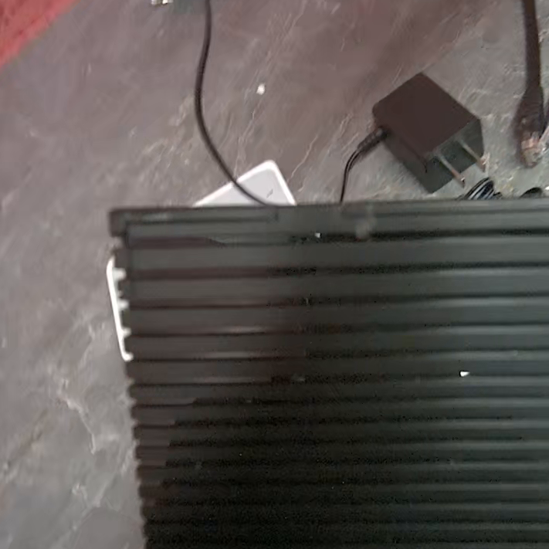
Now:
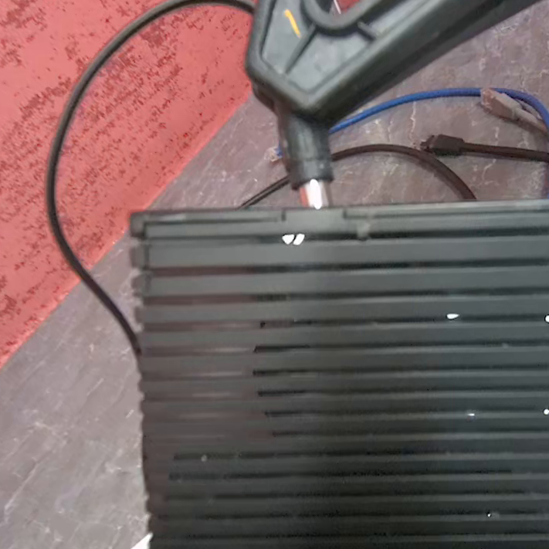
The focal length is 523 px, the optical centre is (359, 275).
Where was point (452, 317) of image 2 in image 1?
moved
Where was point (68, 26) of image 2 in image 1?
out of view
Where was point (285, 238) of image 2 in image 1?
moved
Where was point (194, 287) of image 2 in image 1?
moved
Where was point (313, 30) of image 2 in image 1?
moved
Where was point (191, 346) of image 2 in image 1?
moved
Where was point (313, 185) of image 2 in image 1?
moved
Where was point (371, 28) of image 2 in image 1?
moved
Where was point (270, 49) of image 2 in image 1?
moved
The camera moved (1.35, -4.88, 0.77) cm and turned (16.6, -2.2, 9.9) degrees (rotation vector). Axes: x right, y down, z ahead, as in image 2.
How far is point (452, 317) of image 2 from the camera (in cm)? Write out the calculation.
In image 1: it moved, so can't triangulate
Estimated depth ≈ 7.0 cm
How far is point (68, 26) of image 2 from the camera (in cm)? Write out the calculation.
In image 1: out of view, so can't triangulate
Estimated depth ≈ 52.2 cm
